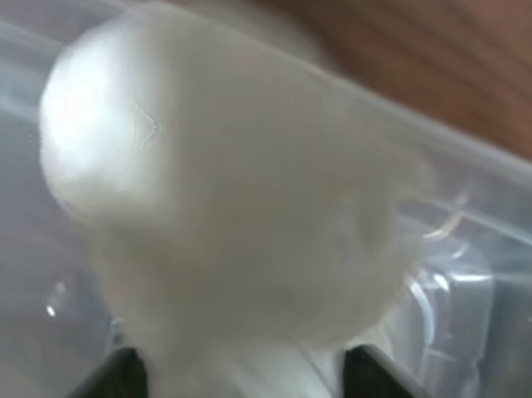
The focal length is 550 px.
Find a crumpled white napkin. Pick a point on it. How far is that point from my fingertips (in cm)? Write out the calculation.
Where the fingertips would meet: at (233, 375), depth ≈ 9.5 cm
Crumpled white napkin: at (235, 216), depth ≈ 20.3 cm
Forward = object depth - fingertip depth = 20.3 - 9.5 = 10.8 cm
Right of the fingertips ≈ 0.0 cm
Down from the fingertips ≈ -2.1 cm
Distance = sqrt(forward^2 + right^2 + down^2) = sqrt(10.8^2 + 0.0^2 + (-2.1)^2) = 11.0 cm
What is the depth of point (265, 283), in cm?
20.3
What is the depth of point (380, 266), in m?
0.22
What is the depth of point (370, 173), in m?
0.22
